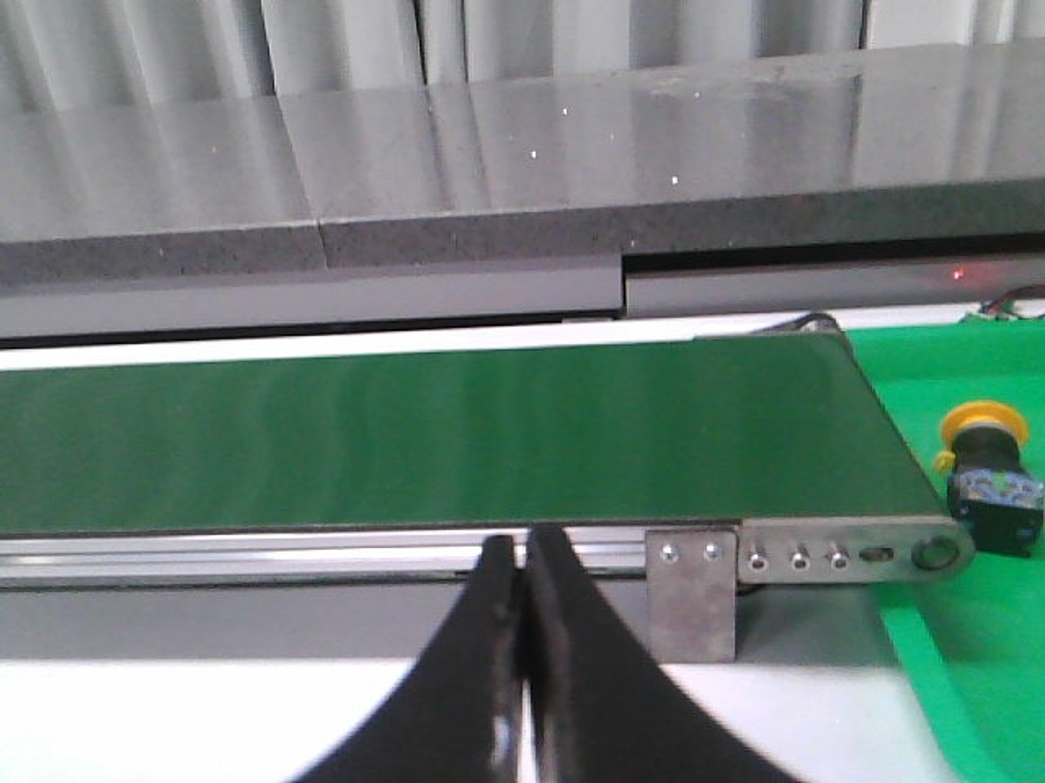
Operator: From this vantage point, how far off is the metal bracket near x=691, y=589? Use millimeters. Roughly is fine. Spell it out.
Robot: two hundred ninety-four millimetres
Operator: Jaw opening for the metal bracket near x=691, y=589? Use millimeters. Roughly is fine. Spell it out.
Robot: thirty-one millimetres
Operator: Pick the farther one: the green tray near x=962, y=637 or the green belt near x=425, y=433.
Robot: the green belt
